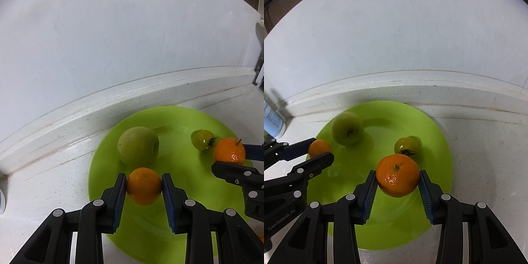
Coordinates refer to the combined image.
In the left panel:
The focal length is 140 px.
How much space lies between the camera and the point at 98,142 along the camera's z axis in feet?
0.687

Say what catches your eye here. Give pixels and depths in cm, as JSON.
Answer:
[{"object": "lime green plate", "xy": [181, 241], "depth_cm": 10.6}, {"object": "stemmed orange", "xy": [228, 151], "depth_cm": 11.5}, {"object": "smooth orange", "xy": [144, 187], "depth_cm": 10.0}, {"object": "small green tomato", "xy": [202, 139], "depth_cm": 16.3}, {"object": "green apple", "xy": [138, 146], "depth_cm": 14.2}]

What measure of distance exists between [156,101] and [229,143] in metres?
0.138

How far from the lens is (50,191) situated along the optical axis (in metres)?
0.163

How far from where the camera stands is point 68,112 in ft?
0.604

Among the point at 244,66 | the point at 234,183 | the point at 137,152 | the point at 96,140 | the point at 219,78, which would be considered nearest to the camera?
the point at 234,183

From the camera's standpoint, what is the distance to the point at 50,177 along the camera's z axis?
0.177 meters

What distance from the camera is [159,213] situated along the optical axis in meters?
0.134

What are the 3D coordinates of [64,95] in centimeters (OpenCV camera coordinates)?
(-9.2, -5.1, 16.6)

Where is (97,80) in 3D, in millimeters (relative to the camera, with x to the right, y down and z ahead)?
(-47, -70, 174)

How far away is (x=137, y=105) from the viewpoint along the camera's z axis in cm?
21.5

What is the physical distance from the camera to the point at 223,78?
0.805 feet

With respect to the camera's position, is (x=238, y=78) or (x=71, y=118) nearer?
(x=71, y=118)

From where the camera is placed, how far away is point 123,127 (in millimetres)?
197

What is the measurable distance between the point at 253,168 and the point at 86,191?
7.56 inches

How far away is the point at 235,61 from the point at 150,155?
32.6cm

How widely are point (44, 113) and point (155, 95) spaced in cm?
17.5

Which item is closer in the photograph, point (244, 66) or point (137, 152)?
point (137, 152)
